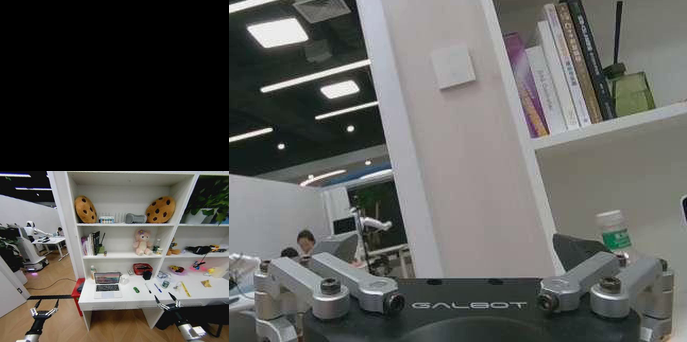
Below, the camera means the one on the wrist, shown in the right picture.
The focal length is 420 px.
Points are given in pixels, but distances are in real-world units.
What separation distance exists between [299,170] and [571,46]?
628.1 centimetres

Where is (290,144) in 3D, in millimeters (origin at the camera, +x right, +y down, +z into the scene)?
(-2668, -425, 6505)

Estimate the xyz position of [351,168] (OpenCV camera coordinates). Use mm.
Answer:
(-1677, -53, 6427)

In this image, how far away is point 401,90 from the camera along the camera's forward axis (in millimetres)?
937

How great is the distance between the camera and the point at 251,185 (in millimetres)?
5189

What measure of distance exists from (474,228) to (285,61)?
5795 millimetres

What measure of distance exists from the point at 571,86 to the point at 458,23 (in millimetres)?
352

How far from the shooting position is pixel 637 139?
2.949ft

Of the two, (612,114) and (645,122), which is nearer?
(645,122)

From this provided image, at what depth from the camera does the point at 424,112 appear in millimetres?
932

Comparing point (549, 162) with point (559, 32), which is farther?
point (549, 162)

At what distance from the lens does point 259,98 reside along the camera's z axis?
5.932 meters

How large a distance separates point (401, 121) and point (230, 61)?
569.8cm

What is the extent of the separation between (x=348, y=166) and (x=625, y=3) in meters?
5.891

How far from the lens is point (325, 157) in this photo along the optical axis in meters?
6.465

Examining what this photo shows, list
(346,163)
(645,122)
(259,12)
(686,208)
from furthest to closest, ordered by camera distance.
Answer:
(346,163) → (259,12) → (645,122) → (686,208)

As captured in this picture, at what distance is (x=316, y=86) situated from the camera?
6.363 meters

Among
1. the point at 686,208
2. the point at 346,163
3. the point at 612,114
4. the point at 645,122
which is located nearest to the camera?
the point at 686,208

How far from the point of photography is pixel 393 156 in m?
0.922

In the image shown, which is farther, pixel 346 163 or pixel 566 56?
pixel 346 163

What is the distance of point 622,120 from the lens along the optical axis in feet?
2.189

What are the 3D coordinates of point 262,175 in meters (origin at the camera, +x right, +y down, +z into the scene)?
(-3.122, 0.068, 6.489)

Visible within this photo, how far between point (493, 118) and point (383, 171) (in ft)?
18.101
